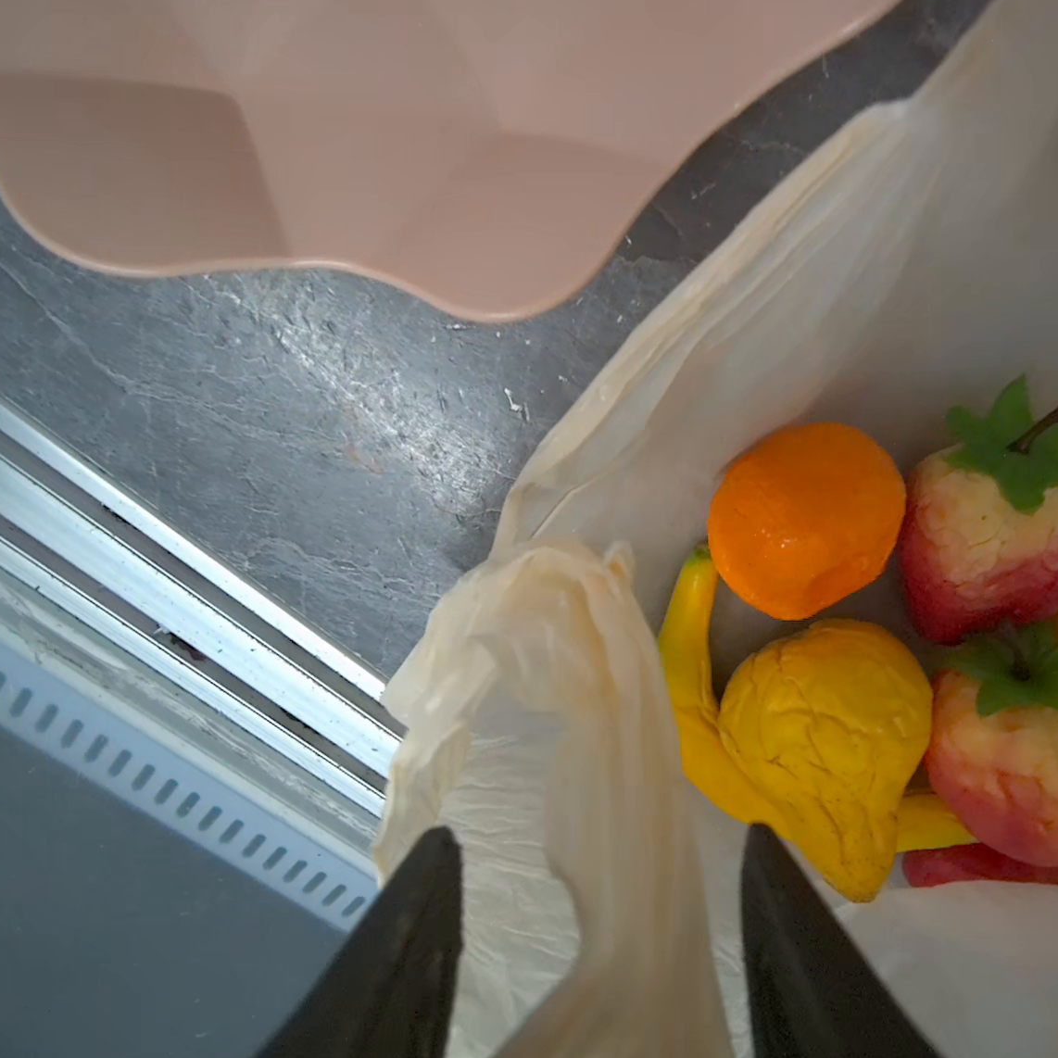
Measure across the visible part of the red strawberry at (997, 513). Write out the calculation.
True span ≈ 6.6 cm
Edge pixels: (994, 401), (1001, 620)
Span in pixels = √((1001 − 994)² + (620 − 401)²) = 219 px
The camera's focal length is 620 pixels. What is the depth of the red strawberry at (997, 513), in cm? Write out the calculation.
Depth = focal length × true span / span in pixels = 620 × 6.6 / 219 = 18.7 cm
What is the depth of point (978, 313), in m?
0.19
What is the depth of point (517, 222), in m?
0.14
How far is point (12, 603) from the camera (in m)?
0.24
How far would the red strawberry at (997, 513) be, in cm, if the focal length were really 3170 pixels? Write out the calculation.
Depth = focal length × true span / span in pixels = 3170 × 6.6 / 219 = 95.5 cm
